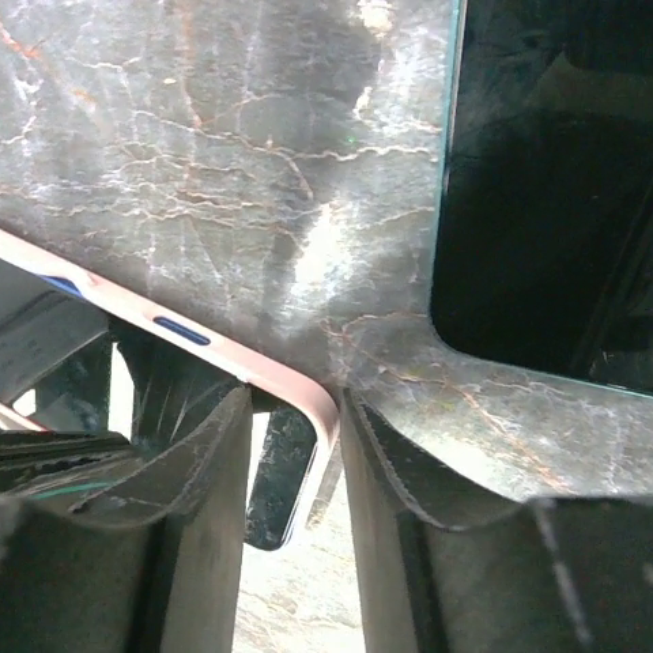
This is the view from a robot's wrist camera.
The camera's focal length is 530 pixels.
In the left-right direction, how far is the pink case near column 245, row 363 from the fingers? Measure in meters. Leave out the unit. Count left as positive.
+0.015
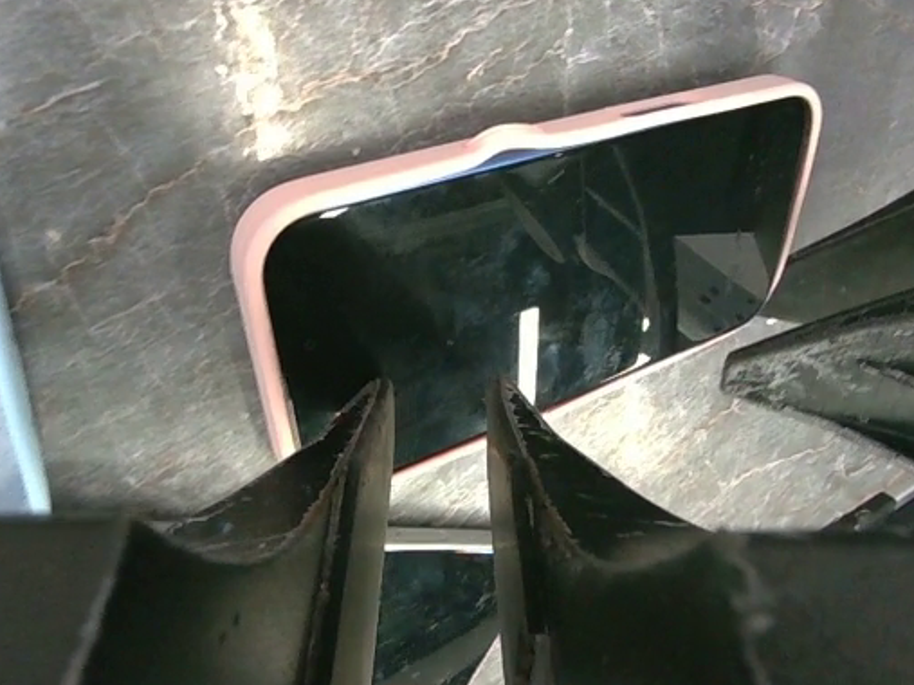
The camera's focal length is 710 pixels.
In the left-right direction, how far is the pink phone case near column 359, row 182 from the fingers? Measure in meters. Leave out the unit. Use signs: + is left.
+0.013
